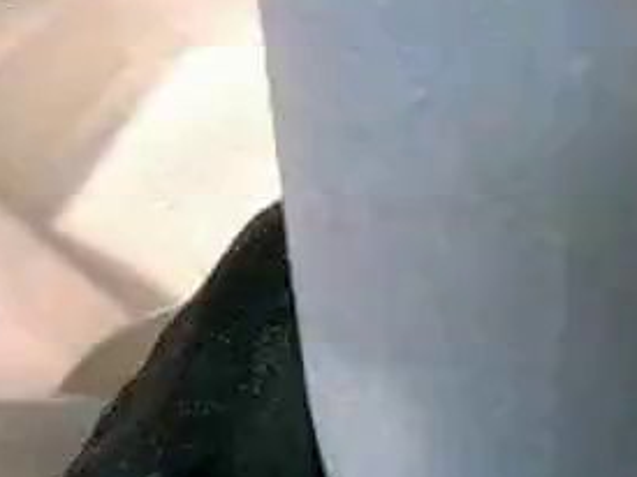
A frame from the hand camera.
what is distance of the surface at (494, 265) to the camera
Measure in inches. approx. 2 in
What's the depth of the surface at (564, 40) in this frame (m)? approx. 0.04 m
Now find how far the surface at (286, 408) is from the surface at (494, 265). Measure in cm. approx. 3 cm
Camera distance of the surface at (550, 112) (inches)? approx. 2 in
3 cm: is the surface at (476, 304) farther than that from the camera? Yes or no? yes
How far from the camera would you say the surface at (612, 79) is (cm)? approx. 4 cm
